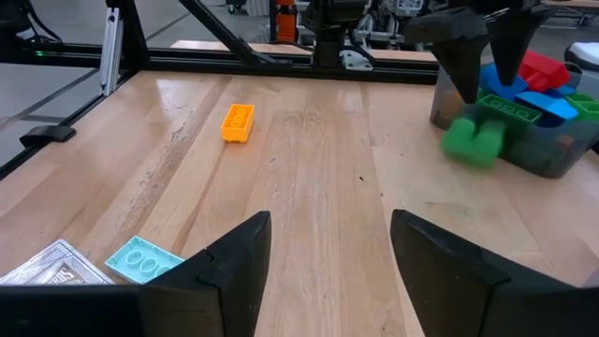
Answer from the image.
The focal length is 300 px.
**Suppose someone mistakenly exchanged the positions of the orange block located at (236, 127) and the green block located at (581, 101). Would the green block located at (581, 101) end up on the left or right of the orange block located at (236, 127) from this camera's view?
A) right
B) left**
B) left

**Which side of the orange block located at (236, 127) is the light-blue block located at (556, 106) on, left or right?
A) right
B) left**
A) right

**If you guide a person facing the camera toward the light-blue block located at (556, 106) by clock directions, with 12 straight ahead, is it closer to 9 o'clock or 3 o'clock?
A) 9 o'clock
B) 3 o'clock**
A) 9 o'clock

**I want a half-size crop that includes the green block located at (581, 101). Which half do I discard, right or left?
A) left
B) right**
A) left

